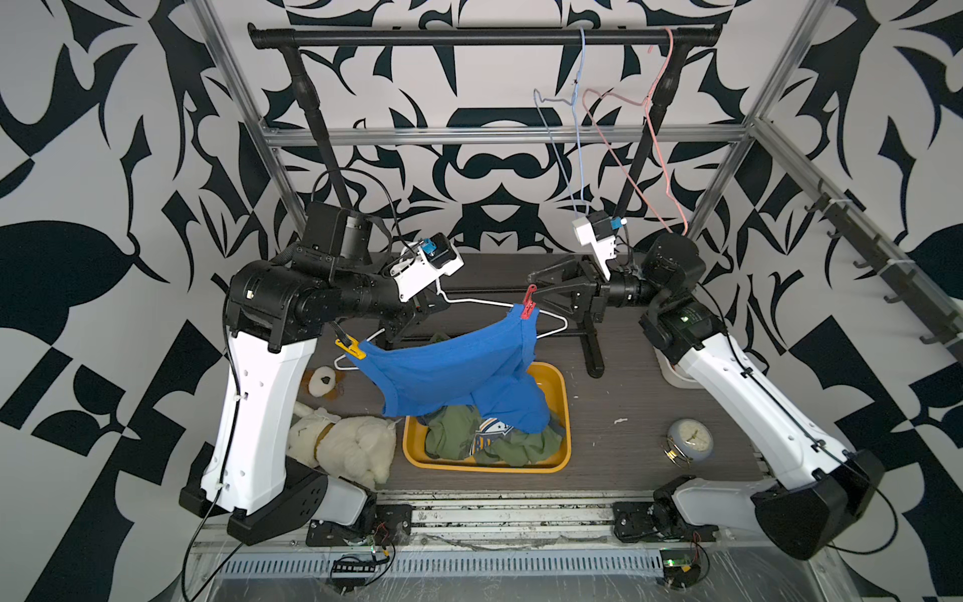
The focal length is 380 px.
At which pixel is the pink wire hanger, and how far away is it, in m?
(647, 200), 1.153 m
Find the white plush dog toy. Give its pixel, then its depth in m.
(360, 450), 0.741 m
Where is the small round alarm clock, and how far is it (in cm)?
(693, 437), 82.7 cm
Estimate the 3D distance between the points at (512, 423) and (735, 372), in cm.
43.6
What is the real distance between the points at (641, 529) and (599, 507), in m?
0.08
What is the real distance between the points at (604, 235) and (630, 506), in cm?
58.8
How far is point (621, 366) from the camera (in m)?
0.96
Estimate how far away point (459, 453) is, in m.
0.79
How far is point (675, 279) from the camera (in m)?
0.49
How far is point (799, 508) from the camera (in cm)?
40.7
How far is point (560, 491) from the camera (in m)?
0.81
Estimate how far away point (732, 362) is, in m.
0.48
